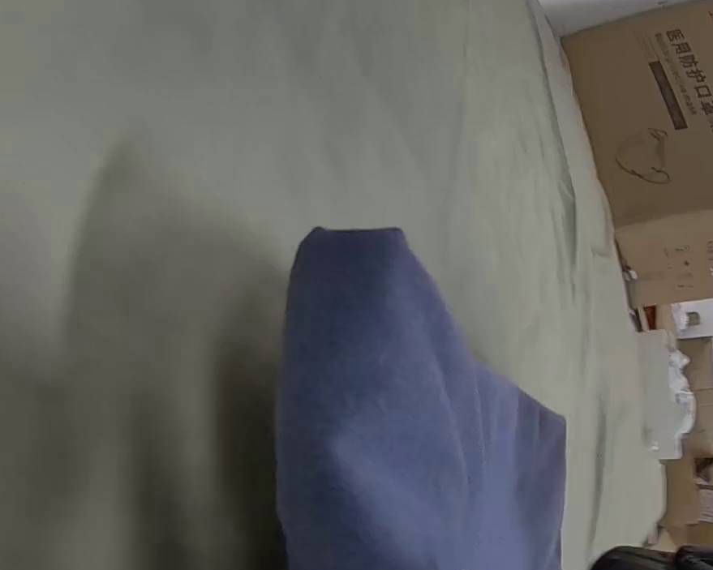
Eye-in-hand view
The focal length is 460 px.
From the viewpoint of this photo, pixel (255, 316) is 0.12 meters away.
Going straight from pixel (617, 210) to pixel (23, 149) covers 0.97 meters.
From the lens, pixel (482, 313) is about 0.23 meters away.
